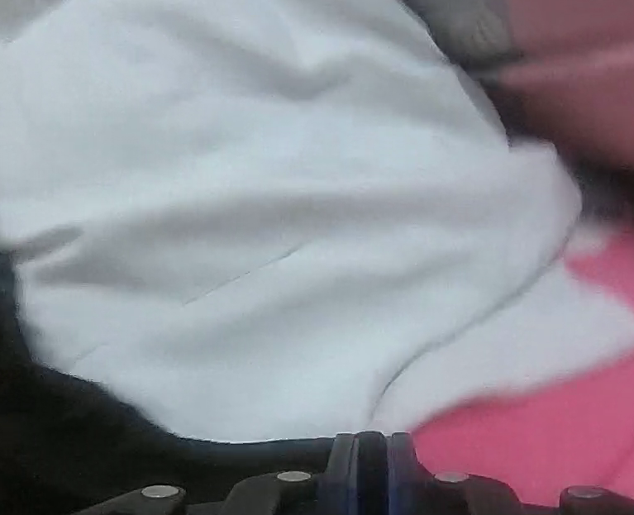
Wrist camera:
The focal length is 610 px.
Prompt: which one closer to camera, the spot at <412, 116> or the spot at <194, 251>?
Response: The spot at <194, 251>, I think.

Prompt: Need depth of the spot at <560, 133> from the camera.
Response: Maybe 33.2 centimeters.

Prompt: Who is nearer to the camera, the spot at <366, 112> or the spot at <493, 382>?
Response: The spot at <493, 382> is closest.

